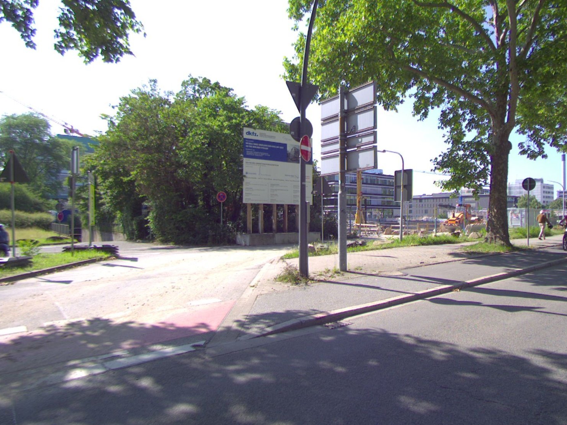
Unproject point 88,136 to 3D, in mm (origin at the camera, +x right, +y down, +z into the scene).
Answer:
(-11806, -4470, 24070)

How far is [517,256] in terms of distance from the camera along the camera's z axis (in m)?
12.9

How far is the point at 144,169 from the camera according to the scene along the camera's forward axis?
24.6 meters

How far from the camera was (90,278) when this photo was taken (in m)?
9.10

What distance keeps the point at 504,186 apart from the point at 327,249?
8.35 meters

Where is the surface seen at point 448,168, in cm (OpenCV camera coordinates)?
(716, -185, 1613)

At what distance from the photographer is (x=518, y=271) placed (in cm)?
1016

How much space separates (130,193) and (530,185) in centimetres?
2867

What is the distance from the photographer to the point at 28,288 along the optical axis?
789cm

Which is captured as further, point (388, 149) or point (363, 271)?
point (388, 149)

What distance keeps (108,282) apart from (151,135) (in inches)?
642

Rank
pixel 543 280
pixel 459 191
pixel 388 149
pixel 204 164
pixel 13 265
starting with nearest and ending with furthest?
pixel 543 280
pixel 13 265
pixel 459 191
pixel 388 149
pixel 204 164

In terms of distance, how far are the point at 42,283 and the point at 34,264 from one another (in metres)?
2.52

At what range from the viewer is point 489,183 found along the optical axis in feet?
52.4

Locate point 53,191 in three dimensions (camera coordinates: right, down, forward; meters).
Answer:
(-47.27, -4.16, 81.90)

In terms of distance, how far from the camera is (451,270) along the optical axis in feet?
32.4

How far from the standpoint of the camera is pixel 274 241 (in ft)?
73.7

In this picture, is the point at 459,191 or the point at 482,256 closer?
the point at 482,256

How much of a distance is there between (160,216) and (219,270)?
1607 centimetres

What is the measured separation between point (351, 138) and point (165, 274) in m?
5.65

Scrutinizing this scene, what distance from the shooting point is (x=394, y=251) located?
14349 millimetres

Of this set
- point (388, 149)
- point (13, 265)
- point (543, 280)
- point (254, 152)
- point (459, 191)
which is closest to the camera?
point (543, 280)
